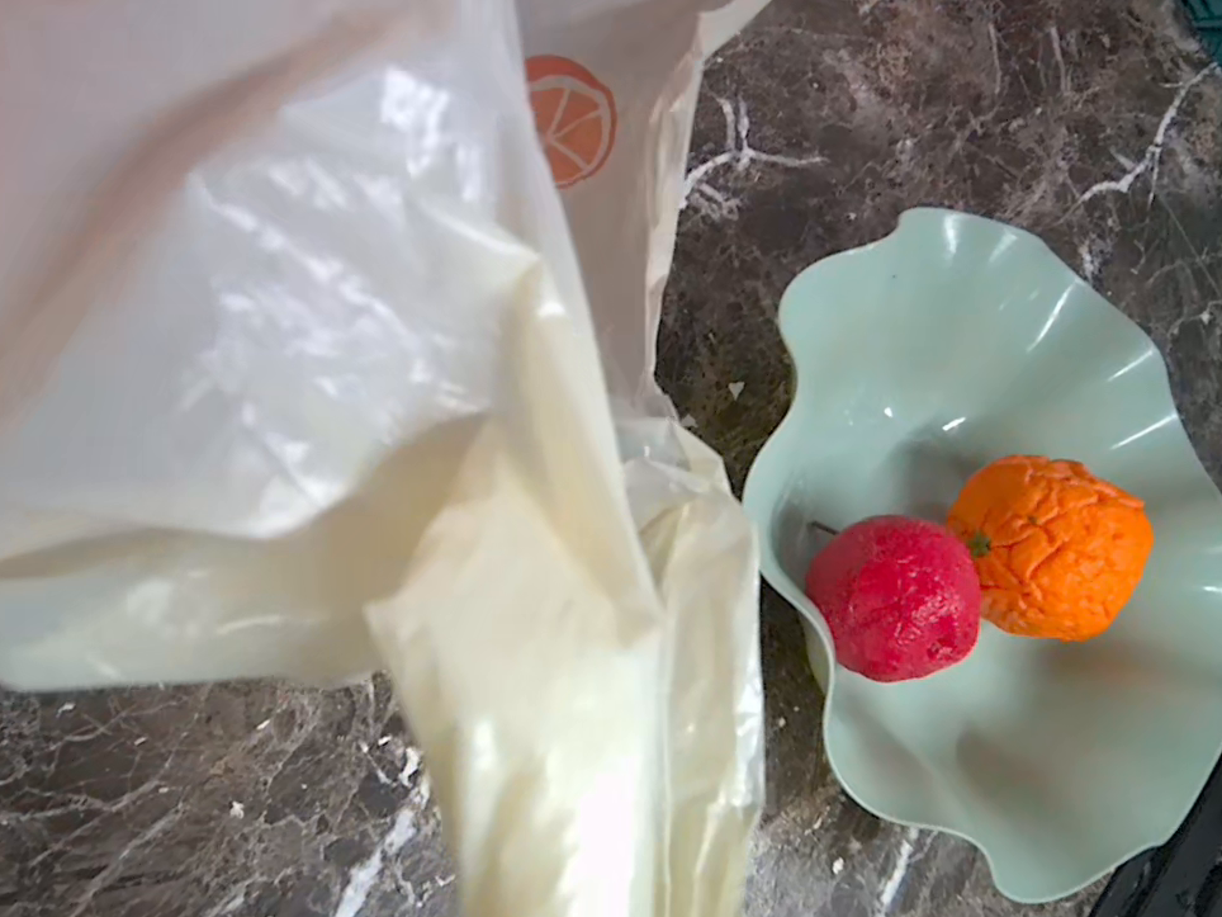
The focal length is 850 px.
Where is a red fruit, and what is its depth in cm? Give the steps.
Position in the image: (896, 592)
Edges: (828, 626), (973, 564)
Span in pixels = sqrt((973 - 828)**2 + (626 - 564)**2) = 158 px
Physical span ~ 5.2 cm
Depth = focal length * physical span / span in pixels = 850 * 5.2 / 158 = 28.0 cm
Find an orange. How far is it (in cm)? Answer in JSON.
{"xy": [1057, 534], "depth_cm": 30.8}
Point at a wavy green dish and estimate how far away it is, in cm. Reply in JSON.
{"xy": [964, 354], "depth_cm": 35.2}
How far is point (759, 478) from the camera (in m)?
0.27
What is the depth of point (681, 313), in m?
0.34
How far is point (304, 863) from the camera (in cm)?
24.4
